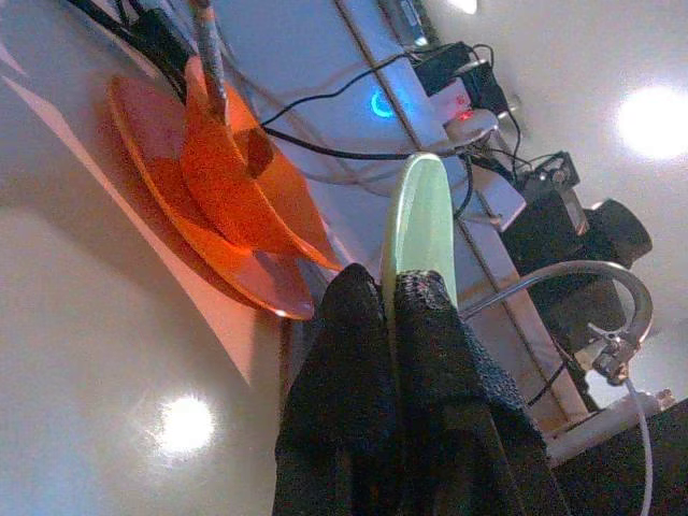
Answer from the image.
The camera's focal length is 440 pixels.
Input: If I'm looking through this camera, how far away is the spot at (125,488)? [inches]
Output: 5 inches.
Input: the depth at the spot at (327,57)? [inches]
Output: 20 inches.
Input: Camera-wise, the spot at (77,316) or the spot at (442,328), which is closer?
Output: The spot at (442,328).
